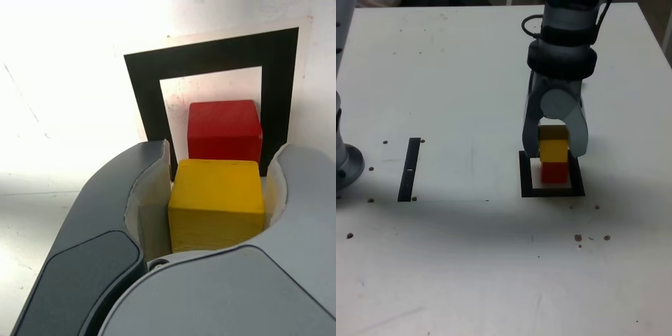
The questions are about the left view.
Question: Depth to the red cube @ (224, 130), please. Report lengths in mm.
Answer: Estimated at 150 millimeters.

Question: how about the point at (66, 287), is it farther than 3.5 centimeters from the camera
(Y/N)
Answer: Y

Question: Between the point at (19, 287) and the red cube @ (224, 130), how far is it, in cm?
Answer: Roughly 41.2 centimeters in a straight line.

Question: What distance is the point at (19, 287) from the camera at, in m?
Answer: Close to 0.407 meters.

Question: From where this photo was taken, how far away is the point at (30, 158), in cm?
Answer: Roughly 22.6 centimeters.

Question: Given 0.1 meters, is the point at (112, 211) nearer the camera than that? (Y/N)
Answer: Y

